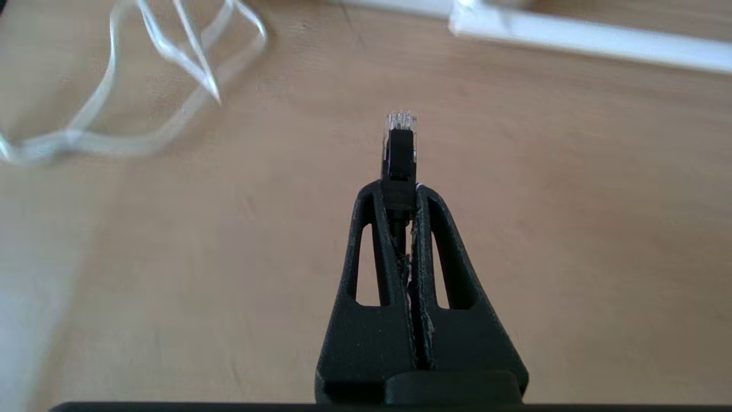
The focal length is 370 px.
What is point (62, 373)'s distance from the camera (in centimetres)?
15.6

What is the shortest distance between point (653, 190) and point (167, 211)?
23.3 centimetres

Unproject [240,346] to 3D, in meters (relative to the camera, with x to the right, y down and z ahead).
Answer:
(-0.054, 0.058, 0.159)

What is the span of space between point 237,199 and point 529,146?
0.145m

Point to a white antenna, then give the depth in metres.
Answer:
(571, 40), 0.193 metres

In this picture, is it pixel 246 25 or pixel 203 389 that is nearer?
pixel 203 389

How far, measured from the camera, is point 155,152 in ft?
0.607

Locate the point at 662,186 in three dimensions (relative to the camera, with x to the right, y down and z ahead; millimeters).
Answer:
(143, -11, 178)

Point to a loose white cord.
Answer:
(200,72)

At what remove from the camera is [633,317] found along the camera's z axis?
0.519 ft

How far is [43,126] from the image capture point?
0.614 ft

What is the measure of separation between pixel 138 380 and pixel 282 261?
7.7 centimetres

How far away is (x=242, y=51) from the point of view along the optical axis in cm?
20.2

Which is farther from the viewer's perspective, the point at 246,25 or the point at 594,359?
the point at 246,25

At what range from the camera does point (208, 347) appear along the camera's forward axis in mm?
159

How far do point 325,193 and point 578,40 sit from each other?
15.4 centimetres

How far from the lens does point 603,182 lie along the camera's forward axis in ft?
0.579

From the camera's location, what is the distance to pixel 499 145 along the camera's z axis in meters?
0.184
